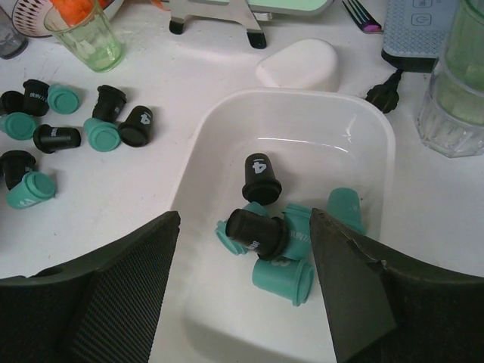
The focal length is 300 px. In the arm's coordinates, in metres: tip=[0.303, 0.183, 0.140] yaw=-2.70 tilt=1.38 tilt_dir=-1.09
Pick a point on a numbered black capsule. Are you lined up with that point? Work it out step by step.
Numbered black capsule: pixel (262, 189)
Where the gripper would land if lowered vertically: (266, 266)
Offset right in the picture ≈ -0.001 m
Offset up in the picture ≈ 0.068 m
Picture right, in the arm's axes = (cos(yaw), sin(yaw)) = (cos(-2.70), sin(-2.70)) = (-0.904, -0.427)
Picture up, in the arm's axes = (-sin(yaw), cos(yaw)) = (0.427, -0.904)
Move = offset right × picture right + offset up × picture up = -0.001 × (-0.904, -0.427) + 0.068 × (0.427, -0.904) = (0.030, -0.061) m
New position = tip + move = (0.303, 0.183) + (0.030, -0.061) = (0.333, 0.122) m
Length of the move = √(0.030² + (-0.061)²) = 0.068 m
Lined up (within 0.02 m)? 0.068 ≥ 0.02, so no
